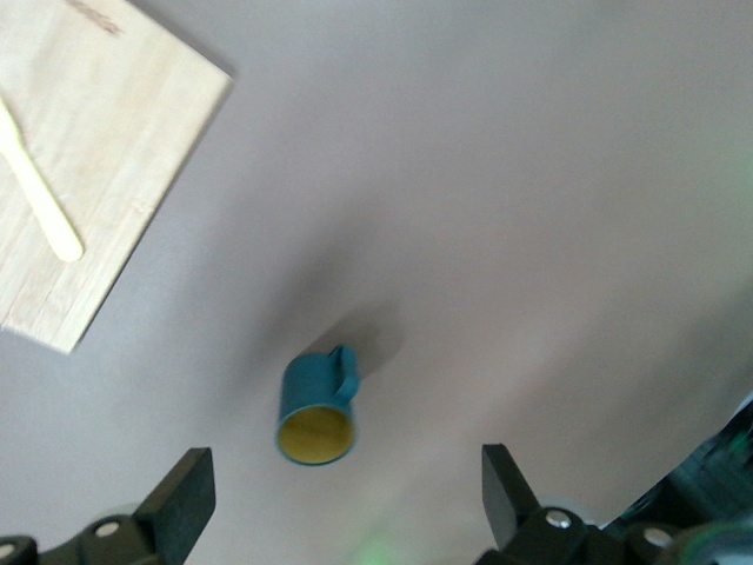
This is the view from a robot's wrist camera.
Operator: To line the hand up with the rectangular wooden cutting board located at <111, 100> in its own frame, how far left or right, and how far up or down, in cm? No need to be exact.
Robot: left 20 centimetres; up 18 centimetres
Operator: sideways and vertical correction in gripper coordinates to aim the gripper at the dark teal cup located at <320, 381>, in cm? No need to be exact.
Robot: left 5 centimetres; down 7 centimetres
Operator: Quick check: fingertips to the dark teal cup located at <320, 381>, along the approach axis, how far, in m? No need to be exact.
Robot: around 0.29 metres
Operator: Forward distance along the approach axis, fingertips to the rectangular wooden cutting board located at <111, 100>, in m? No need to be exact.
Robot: around 0.23 metres
